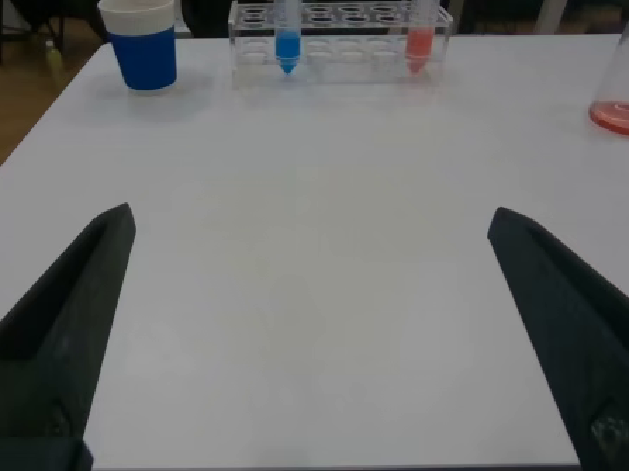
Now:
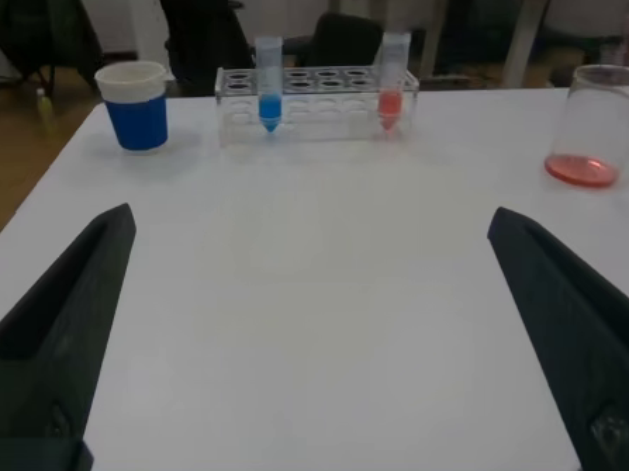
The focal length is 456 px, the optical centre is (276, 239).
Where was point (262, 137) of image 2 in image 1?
[279, 78]
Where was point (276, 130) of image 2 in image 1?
[294, 71]
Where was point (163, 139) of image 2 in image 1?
[172, 79]
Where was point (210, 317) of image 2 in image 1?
[219, 264]
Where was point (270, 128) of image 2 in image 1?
[288, 69]
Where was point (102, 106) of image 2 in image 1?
[107, 45]
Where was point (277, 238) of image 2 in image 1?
[294, 184]
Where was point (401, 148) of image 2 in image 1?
[430, 93]
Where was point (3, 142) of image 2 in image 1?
[13, 96]
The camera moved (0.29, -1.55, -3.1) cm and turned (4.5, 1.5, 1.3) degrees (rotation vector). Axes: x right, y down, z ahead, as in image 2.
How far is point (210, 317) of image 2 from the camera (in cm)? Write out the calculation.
Same point in image 1: (219, 264)
Lens distortion: small
With the camera's turn undone = (219, 264) rotated by (-4.5, -1.5, -1.3) degrees = (207, 302)
Shift in y = 302 - 317 = -15 px
Pixels from centre = 302 - 239 = 63 px
Depth = (focal length * move down - pixels from centre * move ahead) / shift = (456 * (-1.55) - 63 * (-3.1)) / (-15) = (-706.8 - (-195.3)) / (-15) = -511.5 / (-15) = 34.1 cm
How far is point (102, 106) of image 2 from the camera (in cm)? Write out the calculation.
Same point in image 1: (107, 45)
Lens distortion: small
With the camera's turn undone = (107, 45) rotated by (-4.5, -1.5, -1.3) degrees = (95, 88)
Shift in y = 88 - 106 = -18 px
Pixels from centre = 88 - 239 = -151 px
Depth = (focal length * move down - pixels from centre * move ahead) / shift = (456 * (-1.55) - (-151) * (-3.1)) / (-18) = (-706.8 - 468.1) / (-18) = -1174.9 / (-18) = 65.3 cm
